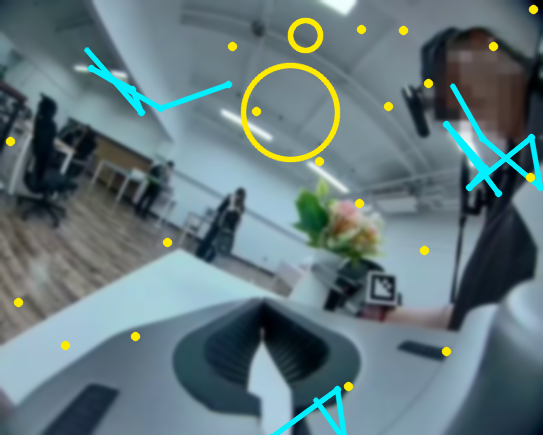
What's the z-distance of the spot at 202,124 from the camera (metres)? 3.95m
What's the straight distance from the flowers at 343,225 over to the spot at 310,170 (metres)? 4.40m
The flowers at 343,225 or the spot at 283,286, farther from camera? the spot at 283,286
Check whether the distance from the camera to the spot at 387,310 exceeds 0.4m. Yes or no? no
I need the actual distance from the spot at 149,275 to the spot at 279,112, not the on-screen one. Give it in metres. 3.85m
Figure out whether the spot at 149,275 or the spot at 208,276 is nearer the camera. the spot at 149,275
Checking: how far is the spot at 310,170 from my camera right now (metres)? 4.39m
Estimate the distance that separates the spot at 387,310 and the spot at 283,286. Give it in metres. 2.91m
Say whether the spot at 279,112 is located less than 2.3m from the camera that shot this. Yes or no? no
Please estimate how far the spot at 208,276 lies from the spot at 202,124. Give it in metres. 4.97m
